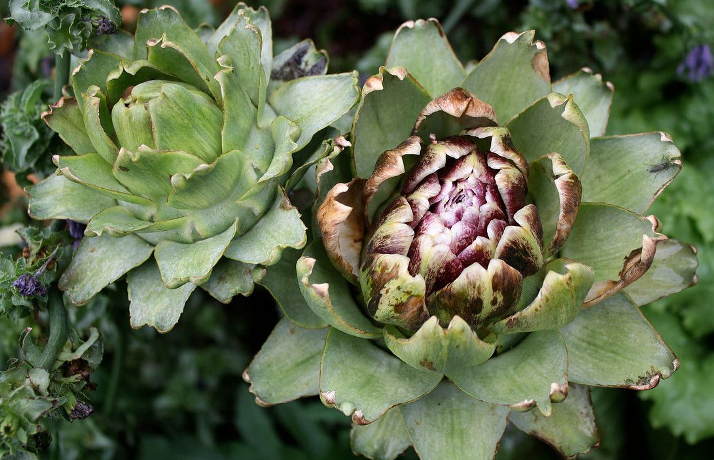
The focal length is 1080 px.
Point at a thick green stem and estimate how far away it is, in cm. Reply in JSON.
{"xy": [55, 329], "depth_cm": 42.0}
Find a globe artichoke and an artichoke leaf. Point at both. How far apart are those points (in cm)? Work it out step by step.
Globe artichoke: at (188, 158), depth ≈ 39.3 cm
Artichoke leaf: at (367, 378), depth ≈ 40.7 cm
Gap across the image ≈ 10.5 cm
Depth gap = 40.7 - 39.3 = 1.4 cm
Total distance = √(gap across the image² + depth gap²) = √(10.5² + 1.4²) = 10.6 cm
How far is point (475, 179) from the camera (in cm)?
40.4
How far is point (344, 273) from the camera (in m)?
0.404
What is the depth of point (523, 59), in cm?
43.1
